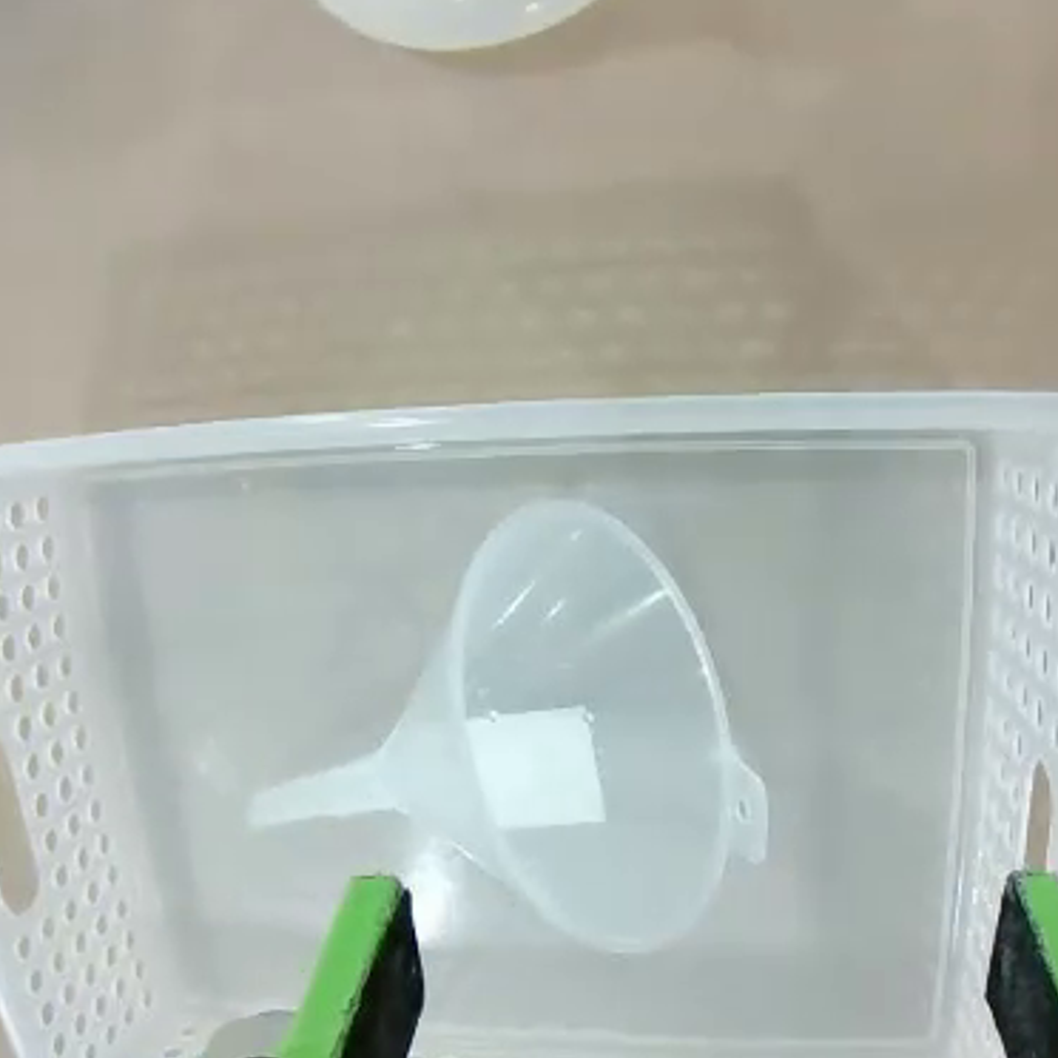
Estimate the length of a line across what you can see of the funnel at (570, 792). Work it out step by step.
True size ≈ 10.5 cm
Edges: (427, 664), (700, 908)
Size in pixels = √((700 − 427)² + (908 − 664)²) = 366 px
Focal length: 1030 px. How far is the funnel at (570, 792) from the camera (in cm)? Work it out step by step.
Depth = focal length × true size / size in pixels = 1030 × 10.5 / 366 = 29.5 cm
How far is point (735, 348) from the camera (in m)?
0.25
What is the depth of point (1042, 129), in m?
0.23
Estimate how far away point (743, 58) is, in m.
0.23
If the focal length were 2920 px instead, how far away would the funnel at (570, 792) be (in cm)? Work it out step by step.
Depth = focal length × true size / size in pixels = 2920 × 10.5 / 366 = 83.8 cm
